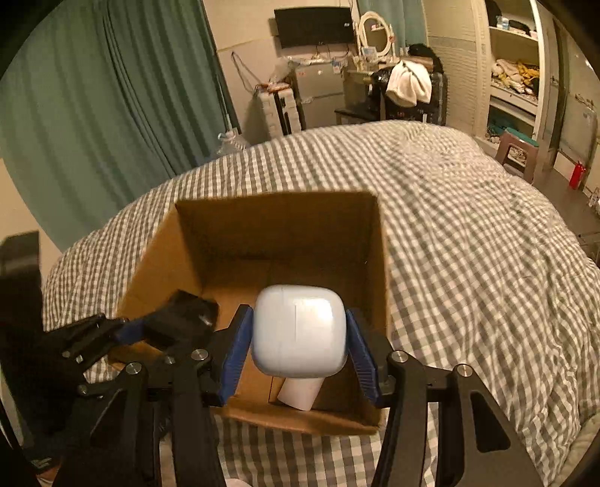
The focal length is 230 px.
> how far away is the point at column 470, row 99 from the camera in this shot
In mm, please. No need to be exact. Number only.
1502
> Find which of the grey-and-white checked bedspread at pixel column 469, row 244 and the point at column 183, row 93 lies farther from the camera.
point at column 183, row 93
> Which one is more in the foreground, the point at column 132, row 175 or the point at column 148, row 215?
point at column 148, row 215
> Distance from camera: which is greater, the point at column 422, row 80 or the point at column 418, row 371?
point at column 422, row 80
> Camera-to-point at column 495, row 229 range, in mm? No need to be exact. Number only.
284
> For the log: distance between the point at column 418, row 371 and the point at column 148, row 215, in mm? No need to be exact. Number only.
559
